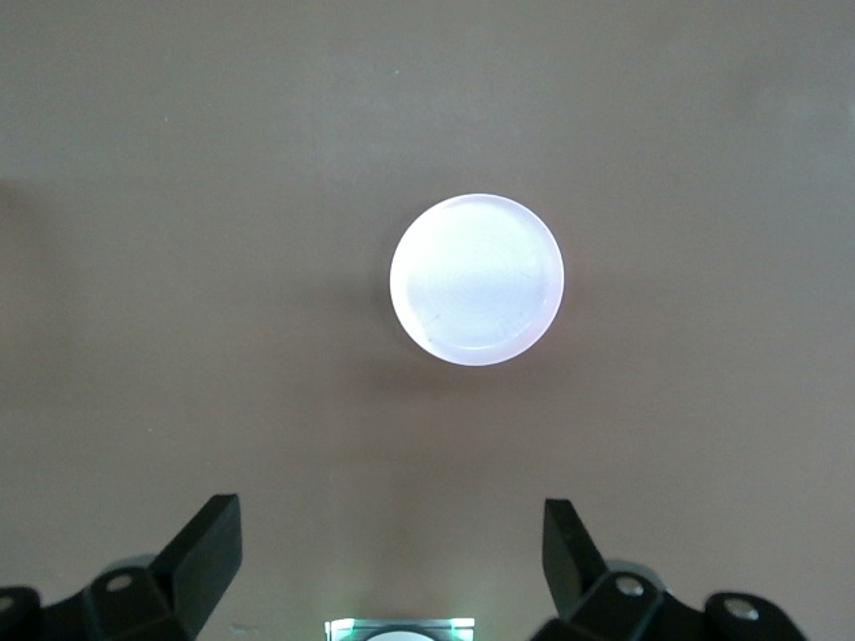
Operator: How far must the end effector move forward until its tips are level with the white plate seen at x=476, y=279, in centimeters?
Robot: 40.8
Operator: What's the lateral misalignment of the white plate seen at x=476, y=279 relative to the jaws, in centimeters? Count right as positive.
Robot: +6.4
